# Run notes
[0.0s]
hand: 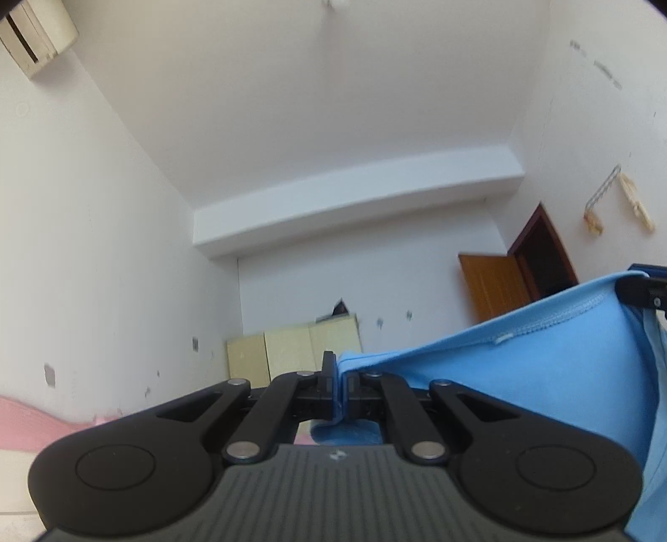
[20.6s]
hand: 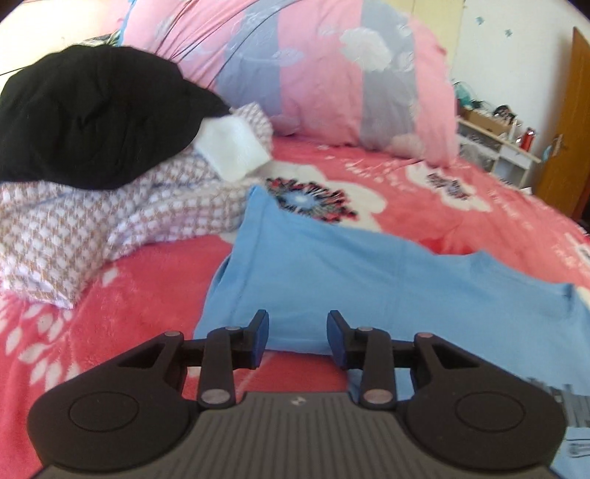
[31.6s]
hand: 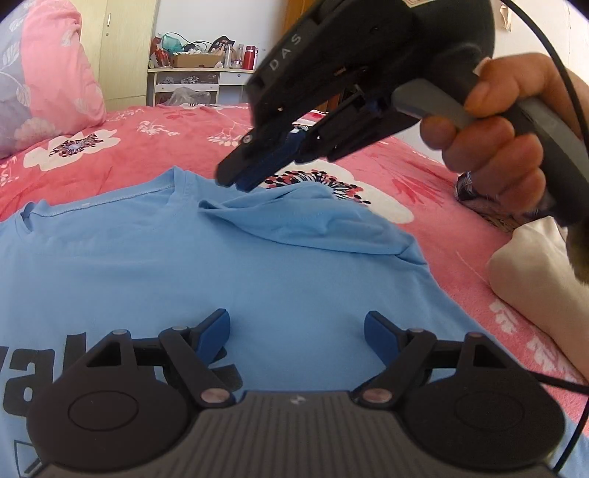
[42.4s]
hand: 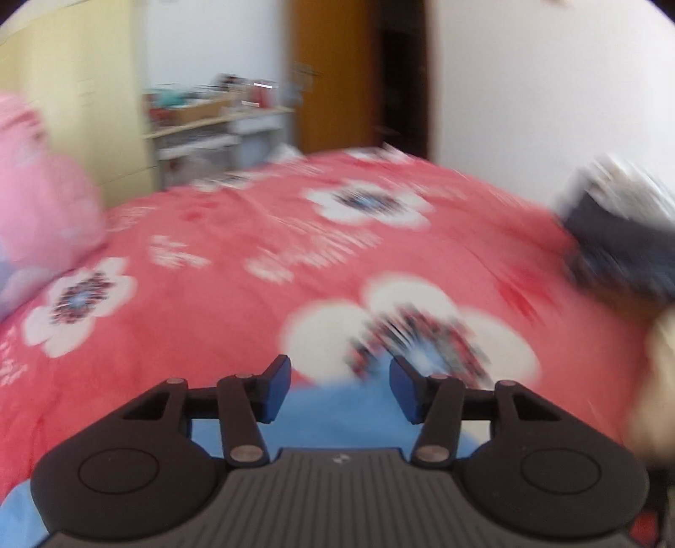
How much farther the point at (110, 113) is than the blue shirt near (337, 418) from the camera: 90 cm.
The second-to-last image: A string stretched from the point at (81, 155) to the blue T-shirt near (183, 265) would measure 37 cm.
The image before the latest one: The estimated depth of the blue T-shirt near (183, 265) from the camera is 18 cm.
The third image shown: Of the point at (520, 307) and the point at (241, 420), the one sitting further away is the point at (520, 307).
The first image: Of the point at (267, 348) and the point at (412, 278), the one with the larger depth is the point at (412, 278).
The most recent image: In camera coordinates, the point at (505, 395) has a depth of 8 cm.
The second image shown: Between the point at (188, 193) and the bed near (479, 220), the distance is 47 cm.
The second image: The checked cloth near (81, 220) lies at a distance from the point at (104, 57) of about 17 cm.
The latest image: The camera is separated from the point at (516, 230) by 49 cm.
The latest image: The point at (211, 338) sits 30 cm from the camera.
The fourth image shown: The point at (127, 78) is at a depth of 109 cm.
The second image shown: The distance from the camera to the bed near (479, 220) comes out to 43 cm.
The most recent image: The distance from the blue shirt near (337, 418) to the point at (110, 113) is 178 cm.
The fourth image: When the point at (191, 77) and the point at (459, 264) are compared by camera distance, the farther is the point at (191, 77).
